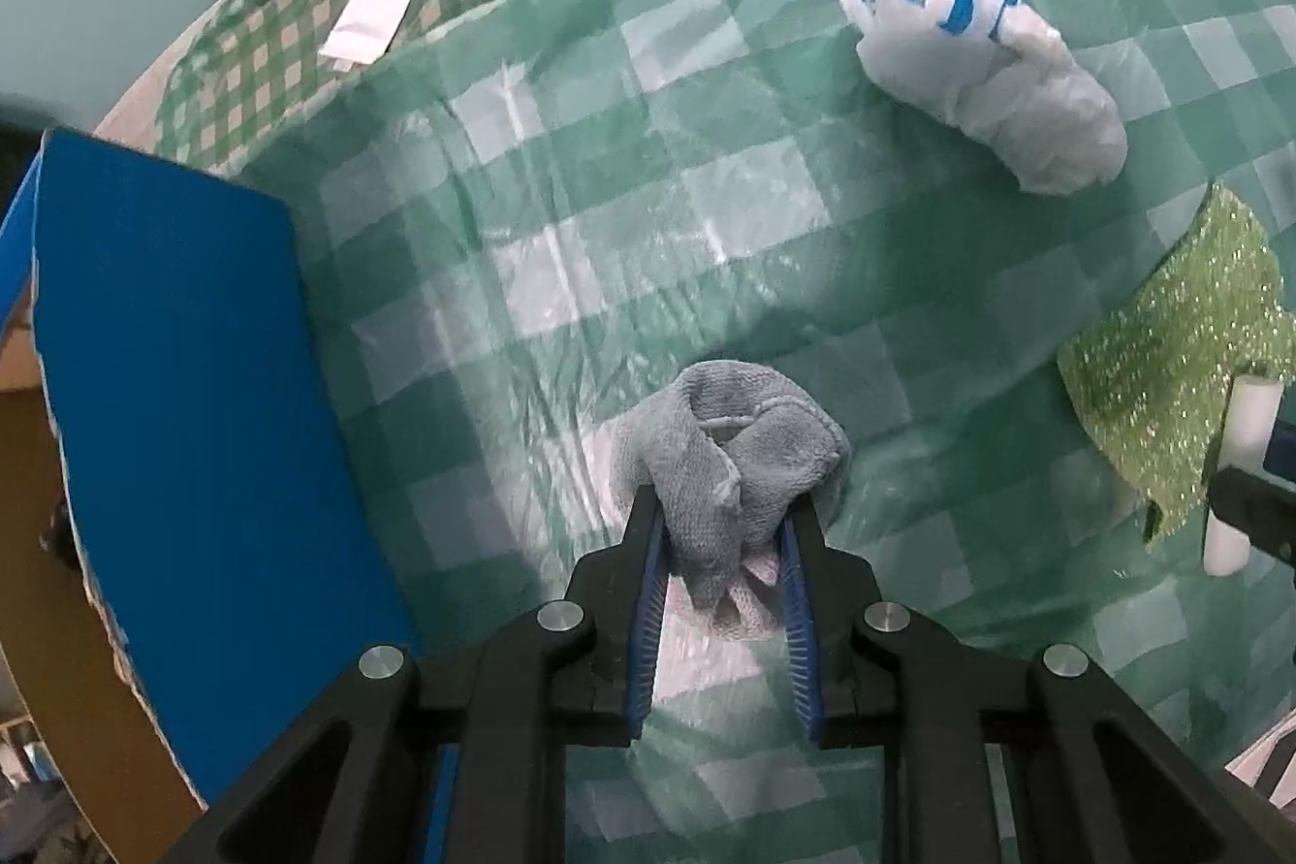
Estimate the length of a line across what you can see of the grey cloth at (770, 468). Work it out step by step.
Actual span ≈ 3.9 cm
Opposite edges: (671, 543), (833, 421)
Span in pixels = √((833 - 671)² + (543 - 421)²) = 203 px
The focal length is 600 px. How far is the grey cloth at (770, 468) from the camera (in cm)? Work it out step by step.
Depth = focal length × actual span / span in pixels = 600 × 3.9 / 203 = 11.5 cm
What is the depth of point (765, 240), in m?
0.166
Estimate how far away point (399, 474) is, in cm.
17.4
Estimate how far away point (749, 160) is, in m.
0.167
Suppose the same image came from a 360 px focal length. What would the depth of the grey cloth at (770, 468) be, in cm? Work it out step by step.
Depth = focal length × actual span / span in pixels = 360 × 3.9 / 203 = 6.9 cm
